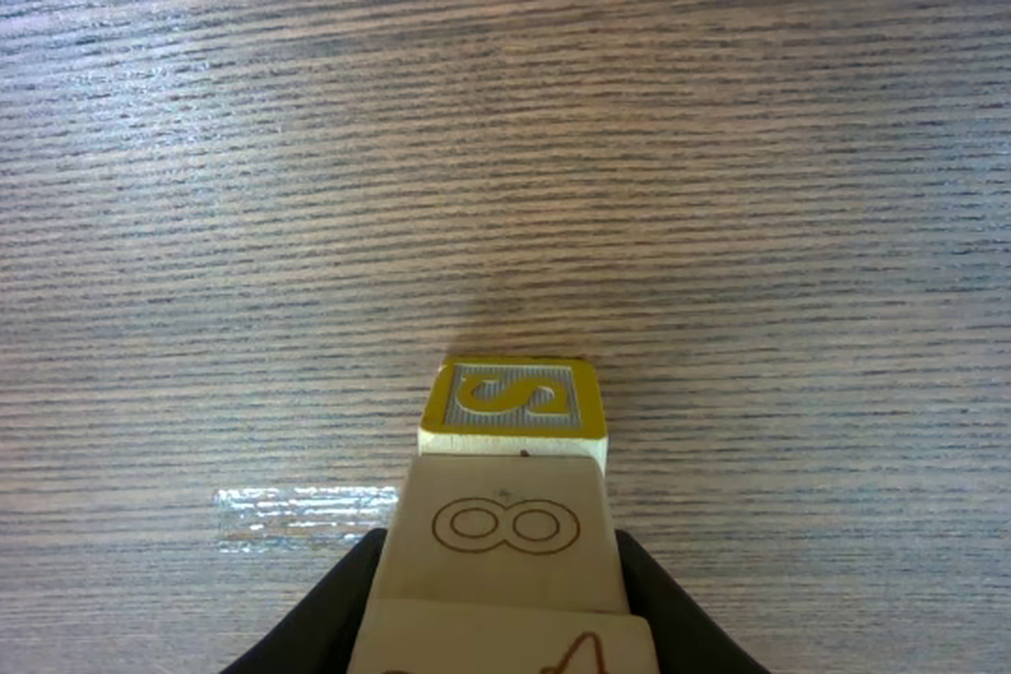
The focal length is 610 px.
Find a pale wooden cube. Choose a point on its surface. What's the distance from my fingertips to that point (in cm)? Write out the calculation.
Where the fingertips would meet: pixel (498, 558), depth: about 9.5 cm
Pale wooden cube: pixel (502, 542), depth: about 7.7 cm
Ahead = object depth - fingertip depth = 7.7 - 9.5 = -1.8 cm
Right of the fingertips: about 0.1 cm
Down from the fingertips: about -0.8 cm
Straight-line distance = sqrt(ahead^2 + right^2 + down^2) = sqrt((-1.8)^2 + 0.1^2 + (-0.8)^2) = 2.0 cm
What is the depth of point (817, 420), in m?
0.125
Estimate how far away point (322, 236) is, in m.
0.114
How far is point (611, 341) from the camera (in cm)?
12.0
